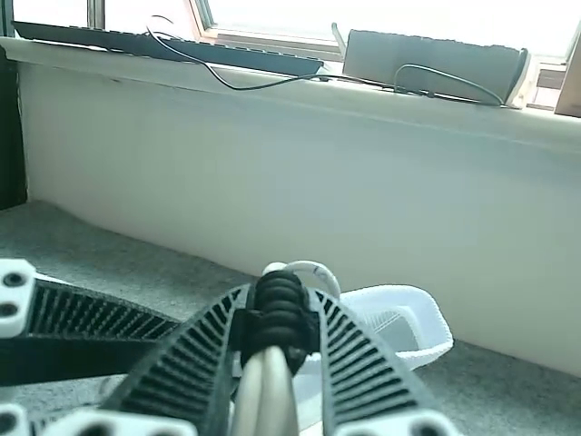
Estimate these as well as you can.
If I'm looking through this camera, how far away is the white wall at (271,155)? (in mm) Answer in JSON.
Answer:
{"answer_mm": 498}
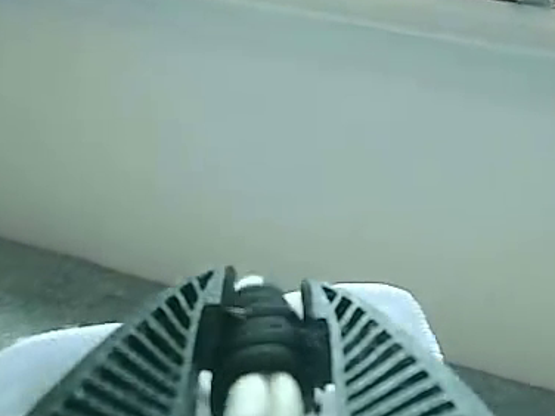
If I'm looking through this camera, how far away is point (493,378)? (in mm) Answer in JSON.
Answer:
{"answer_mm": 497}
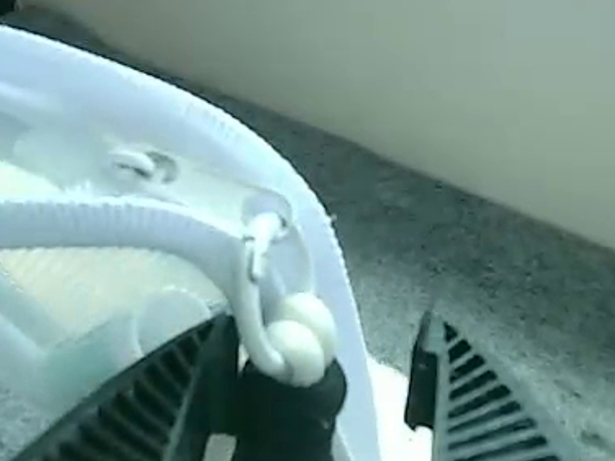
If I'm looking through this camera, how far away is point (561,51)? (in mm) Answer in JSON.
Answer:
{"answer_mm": 376}
